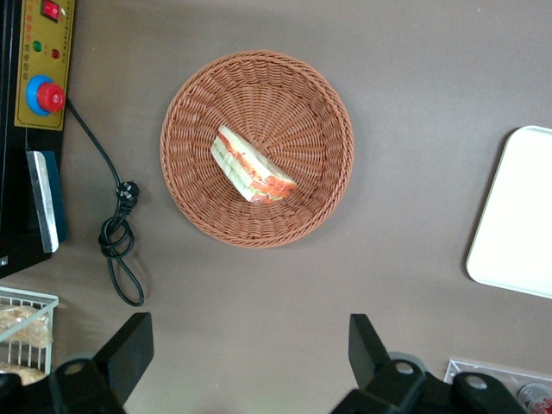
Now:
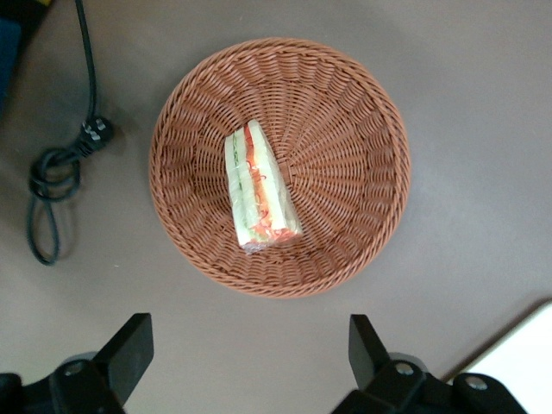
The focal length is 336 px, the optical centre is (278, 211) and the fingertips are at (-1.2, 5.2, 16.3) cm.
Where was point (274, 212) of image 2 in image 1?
[259, 169]
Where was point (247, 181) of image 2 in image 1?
[234, 162]
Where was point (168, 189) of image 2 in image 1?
[190, 202]
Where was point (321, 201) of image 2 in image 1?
[296, 155]
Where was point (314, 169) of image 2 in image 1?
[278, 135]
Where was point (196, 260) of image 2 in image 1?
[233, 239]
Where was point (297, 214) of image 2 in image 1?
[284, 171]
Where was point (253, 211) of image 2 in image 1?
[246, 176]
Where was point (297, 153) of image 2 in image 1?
[262, 131]
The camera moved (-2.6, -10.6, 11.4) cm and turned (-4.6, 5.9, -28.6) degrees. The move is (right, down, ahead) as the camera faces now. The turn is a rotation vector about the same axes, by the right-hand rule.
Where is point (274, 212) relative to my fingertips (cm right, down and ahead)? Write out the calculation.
In image 1: (259, 169)
Lens distortion: small
With the camera's turn undone = (259, 169) rotated by (4.6, -5.9, 28.6) degrees = (255, 129)
Parallax in y = 129 − 212 = -83 px
Pixels from centre = 129 − 211 = -82 px
Depth = (focal length × move down − pixels from centre × move ahead) / parallax = (336 × (-10.6) − (-82) × 11.4) / (-83) = (-3561.6 − (-934.8)) / (-83) = -2626.8 / (-83) = 31.6 cm
Right of the camera = (x − centre x) × depth / focal length = (274 − 278) × 31.6 / 336 = -0.4 cm
Down from the camera = (y − centre y) × depth / focal length = (212 − 211) × 31.6 / 336 = 0.1 cm
From the fingertips = (right, down, depth) − fingertips = (-0.4, 0.1, 31.6) − (-1.2, 5.2, 16.3) = (0.8, -5.1, 15.3) cm
Between the fingers? no
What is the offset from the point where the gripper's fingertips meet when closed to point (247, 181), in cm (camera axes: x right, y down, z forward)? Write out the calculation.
In image 1: (234, 162)
Lens distortion: small
With the camera's turn undone = (234, 162) rotated by (4.6, -5.9, 28.6) degrees = (235, 110)
Parallax in y = 110 − 181 = -71 px
Pixels from centre = 110 − 211 = -101 px
Depth = (focal length × move down − pixels from centre × move ahead) / parallax = (336 × (-10.6) − (-101) × 11.4) / (-71) = (-3561.6 − (-1151.4)) / (-71) = -2410.2 / (-71) = 33.9 cm
Right of the camera = (x − centre x) × depth / focal length = (247 − 278) × 33.9 / 336 = -3.1 cm
Down from the camera = (y − centre y) × depth / focal length = (181 − 211) × 33.9 / 336 = -3.0 cm
From the fingertips = (right, down, depth) − fingertips = (-3.1, -3.0, 33.9) − (-1.2, 5.2, 16.3) = (-1.9, -8.2, 17.6) cm
Between the fingers? no
